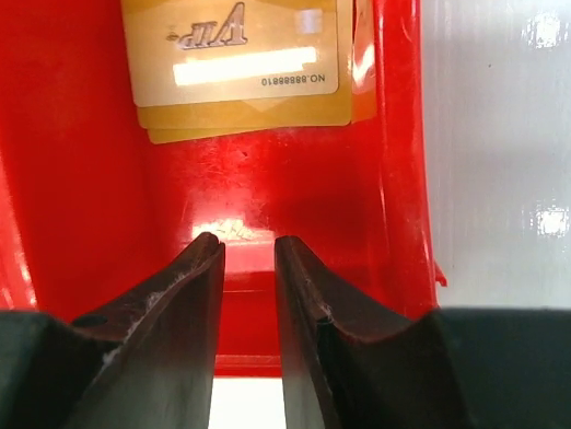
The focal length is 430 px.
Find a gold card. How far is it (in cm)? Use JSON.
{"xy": [232, 27], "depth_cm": 16.8}
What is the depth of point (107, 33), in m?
0.17
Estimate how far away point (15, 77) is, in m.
0.13
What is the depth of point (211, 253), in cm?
12.0
